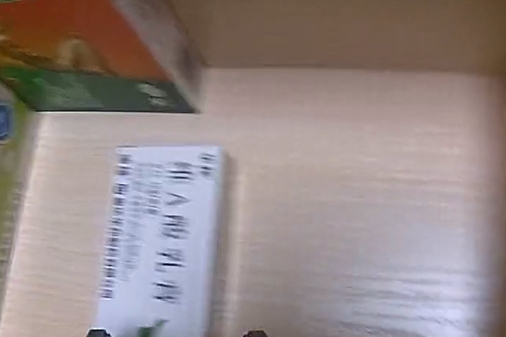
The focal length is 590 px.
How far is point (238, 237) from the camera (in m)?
0.18
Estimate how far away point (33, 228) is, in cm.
20.1
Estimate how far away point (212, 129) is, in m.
0.19
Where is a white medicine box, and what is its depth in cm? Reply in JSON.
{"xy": [164, 233], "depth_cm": 16.3}
